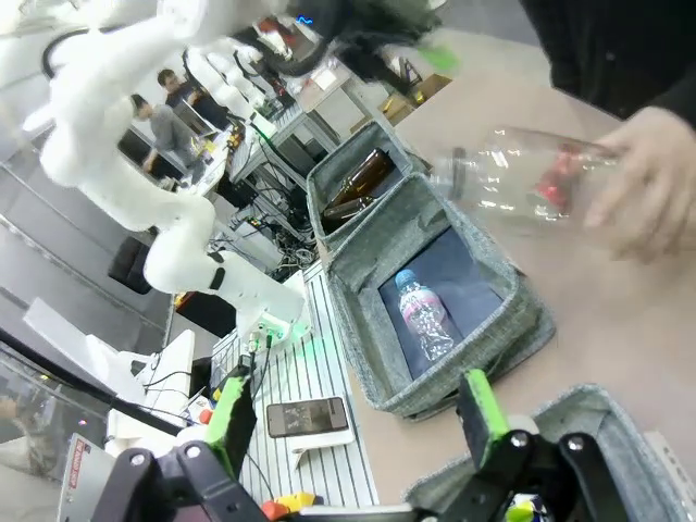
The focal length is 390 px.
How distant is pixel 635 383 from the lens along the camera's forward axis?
31.4 centimetres

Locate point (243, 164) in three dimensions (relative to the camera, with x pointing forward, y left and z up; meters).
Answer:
(2.154, 0.612, 0.609)

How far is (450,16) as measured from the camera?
3747mm

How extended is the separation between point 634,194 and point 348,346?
0.38 meters

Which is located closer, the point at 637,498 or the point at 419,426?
the point at 637,498

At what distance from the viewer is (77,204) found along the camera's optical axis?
12.376 ft

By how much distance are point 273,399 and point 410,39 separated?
804mm

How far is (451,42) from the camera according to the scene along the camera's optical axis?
336.4cm

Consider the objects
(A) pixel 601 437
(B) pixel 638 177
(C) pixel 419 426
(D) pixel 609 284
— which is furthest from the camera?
(C) pixel 419 426

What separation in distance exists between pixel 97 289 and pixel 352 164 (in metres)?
3.94

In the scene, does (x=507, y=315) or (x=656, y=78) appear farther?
(x=656, y=78)

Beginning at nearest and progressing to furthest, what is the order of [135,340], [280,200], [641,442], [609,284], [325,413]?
1. [641,442]
2. [609,284]
3. [325,413]
4. [280,200]
5. [135,340]

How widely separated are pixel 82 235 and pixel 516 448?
477.3 cm

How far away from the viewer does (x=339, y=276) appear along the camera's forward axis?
630 mm

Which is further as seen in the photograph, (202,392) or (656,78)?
(202,392)

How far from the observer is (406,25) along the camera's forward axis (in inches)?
11.87

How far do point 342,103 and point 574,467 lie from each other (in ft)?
11.80

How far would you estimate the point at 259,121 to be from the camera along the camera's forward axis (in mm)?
2171

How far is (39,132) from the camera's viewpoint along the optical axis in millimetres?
3152

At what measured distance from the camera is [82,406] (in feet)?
7.89

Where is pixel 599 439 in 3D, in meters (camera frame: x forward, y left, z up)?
(0.302, -0.244, -0.165)

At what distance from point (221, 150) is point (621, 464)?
2759 mm

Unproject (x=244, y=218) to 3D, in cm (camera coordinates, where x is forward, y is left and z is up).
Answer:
(238.6, 65.7, 32.8)
